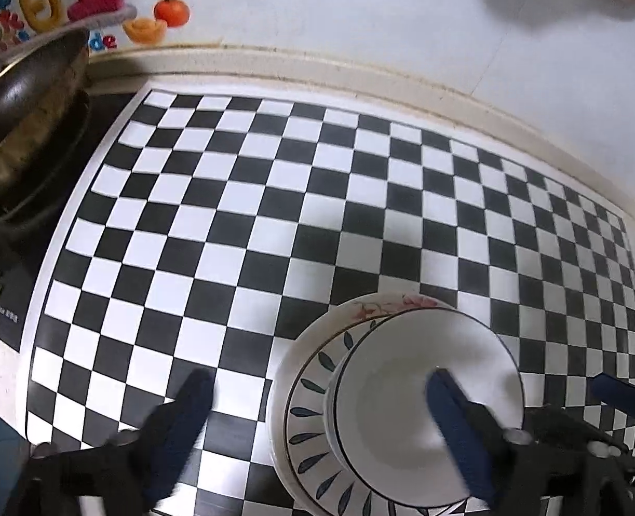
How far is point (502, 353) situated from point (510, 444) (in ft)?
0.359

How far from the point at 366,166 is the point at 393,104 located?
0.141 meters

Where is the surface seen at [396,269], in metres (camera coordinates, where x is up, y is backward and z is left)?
(-0.011, -0.316, -0.080)

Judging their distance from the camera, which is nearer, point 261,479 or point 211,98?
point 261,479

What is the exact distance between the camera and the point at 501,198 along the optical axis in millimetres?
372

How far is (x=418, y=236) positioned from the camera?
334 mm

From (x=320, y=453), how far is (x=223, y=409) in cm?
9.5

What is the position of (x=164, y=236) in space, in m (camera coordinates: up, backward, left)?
(0.025, -0.310, 0.162)

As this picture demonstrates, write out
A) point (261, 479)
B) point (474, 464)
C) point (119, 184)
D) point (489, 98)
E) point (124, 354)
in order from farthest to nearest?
point (489, 98) > point (119, 184) > point (124, 354) > point (261, 479) > point (474, 464)

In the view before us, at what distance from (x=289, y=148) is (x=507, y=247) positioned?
0.293 metres

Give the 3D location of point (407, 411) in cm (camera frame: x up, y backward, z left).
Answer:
(-8.0, -14.7, -4.7)

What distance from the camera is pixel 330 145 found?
14.77 inches

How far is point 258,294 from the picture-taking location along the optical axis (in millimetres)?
294

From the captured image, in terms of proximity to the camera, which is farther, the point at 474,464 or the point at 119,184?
the point at 119,184

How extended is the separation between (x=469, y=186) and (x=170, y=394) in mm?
417

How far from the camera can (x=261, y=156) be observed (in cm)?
36.0

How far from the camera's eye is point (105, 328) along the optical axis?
26.5 centimetres

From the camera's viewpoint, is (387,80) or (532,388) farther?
(387,80)

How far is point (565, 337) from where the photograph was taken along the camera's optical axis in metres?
0.302

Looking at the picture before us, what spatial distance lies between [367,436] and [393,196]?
0.273 meters

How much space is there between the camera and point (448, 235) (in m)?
0.339

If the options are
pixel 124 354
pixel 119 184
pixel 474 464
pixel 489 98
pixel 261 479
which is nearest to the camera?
pixel 474 464

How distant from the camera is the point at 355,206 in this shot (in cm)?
34.2
